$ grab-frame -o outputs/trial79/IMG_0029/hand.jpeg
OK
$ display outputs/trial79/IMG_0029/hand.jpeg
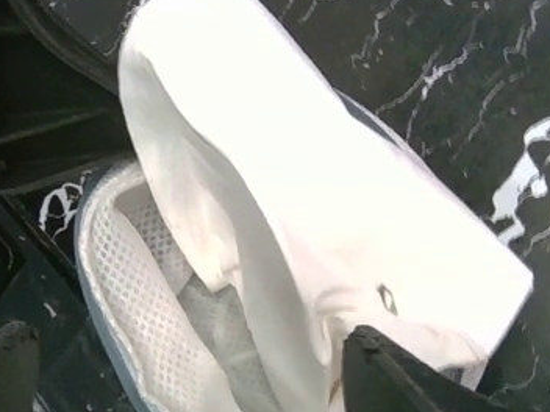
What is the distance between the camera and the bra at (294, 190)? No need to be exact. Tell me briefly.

Roughly 21 cm.

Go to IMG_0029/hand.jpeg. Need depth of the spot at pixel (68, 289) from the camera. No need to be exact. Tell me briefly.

It's roughly 39 cm from the lens.

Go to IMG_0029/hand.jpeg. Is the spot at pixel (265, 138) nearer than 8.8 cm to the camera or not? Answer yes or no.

no

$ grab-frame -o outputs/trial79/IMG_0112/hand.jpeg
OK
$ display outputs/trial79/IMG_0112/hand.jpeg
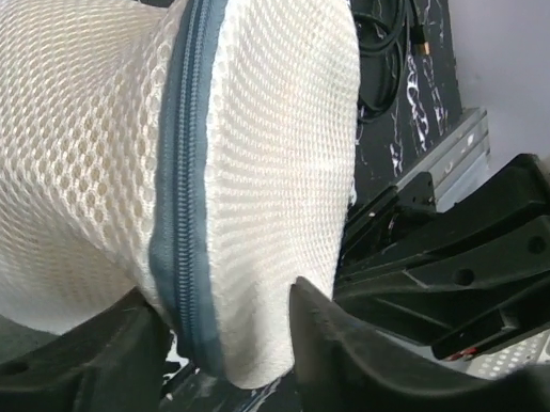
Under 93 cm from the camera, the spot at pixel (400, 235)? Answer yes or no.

yes

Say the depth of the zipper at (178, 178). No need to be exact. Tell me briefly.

10 cm, roughly.

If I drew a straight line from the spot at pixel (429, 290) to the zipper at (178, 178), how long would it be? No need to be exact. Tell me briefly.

Approximately 16 cm.

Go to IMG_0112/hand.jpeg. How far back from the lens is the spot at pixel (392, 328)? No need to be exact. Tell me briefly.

That's 26 cm.

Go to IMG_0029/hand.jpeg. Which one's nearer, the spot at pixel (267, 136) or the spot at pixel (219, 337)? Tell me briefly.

That's the spot at pixel (267, 136).

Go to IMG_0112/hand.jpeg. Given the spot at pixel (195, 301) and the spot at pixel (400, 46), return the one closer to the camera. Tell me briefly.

The spot at pixel (195, 301), by the look of it.

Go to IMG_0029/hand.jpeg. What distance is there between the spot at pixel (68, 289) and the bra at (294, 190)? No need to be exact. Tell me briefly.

~23 cm

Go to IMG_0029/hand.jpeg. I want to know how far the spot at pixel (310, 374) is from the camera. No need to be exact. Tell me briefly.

22 cm.

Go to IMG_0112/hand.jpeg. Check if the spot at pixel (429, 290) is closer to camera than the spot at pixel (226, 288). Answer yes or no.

no

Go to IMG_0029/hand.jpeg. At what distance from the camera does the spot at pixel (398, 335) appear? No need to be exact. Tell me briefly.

The depth is 21 cm.

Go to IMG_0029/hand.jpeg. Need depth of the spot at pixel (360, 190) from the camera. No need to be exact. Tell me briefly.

It's roughly 21 cm from the lens.

